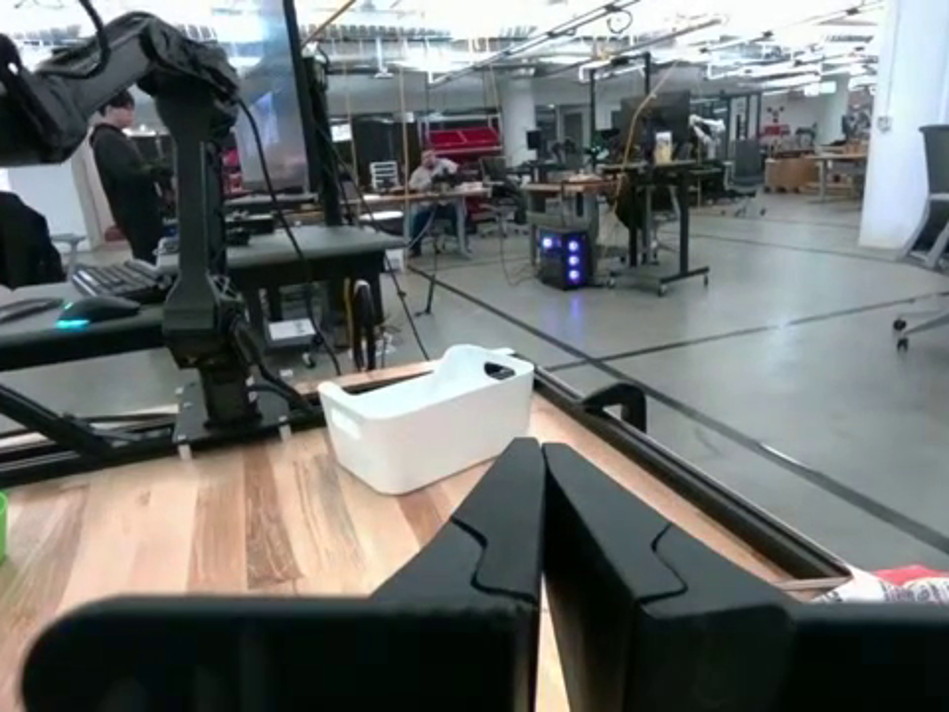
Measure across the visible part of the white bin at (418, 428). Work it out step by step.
Physical span ~ 20.4 cm
Edges: (335, 447), (530, 390)
Span in pixels = sqrt((530 - 335)**2 + (447 - 390)**2) = 203 px
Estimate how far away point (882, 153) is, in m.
5.17
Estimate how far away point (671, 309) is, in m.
4.42
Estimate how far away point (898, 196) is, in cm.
513.9
